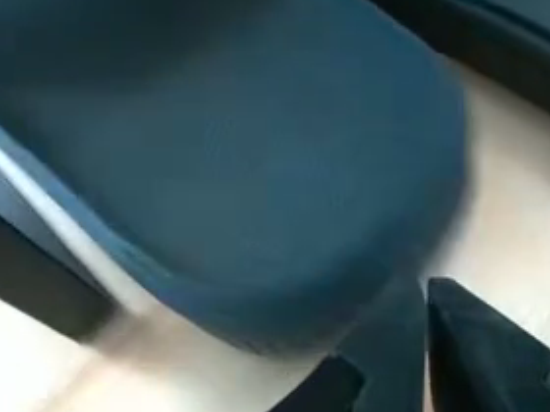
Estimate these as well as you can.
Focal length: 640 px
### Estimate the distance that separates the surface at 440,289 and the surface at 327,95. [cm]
5.4cm

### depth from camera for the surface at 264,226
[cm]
12.3cm

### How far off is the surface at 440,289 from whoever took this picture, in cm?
9.7cm

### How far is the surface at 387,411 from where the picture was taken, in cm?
6.1cm

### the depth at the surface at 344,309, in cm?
12.1cm

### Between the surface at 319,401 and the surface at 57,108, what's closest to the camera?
the surface at 319,401

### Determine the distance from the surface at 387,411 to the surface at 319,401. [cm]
0.7cm

